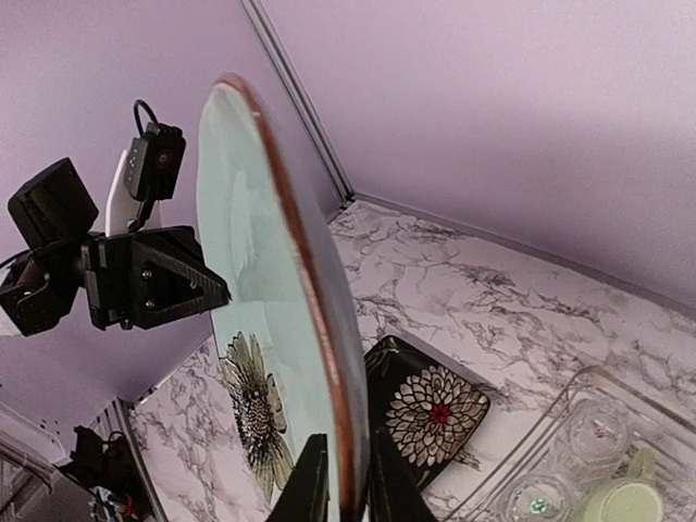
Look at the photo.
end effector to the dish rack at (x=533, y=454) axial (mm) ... 152
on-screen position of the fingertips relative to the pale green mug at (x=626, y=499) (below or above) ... above
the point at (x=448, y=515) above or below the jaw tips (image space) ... below
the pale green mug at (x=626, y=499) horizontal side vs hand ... right
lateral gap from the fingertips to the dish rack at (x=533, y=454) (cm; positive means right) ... +22.1
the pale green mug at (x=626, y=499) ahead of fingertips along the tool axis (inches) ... 0.9
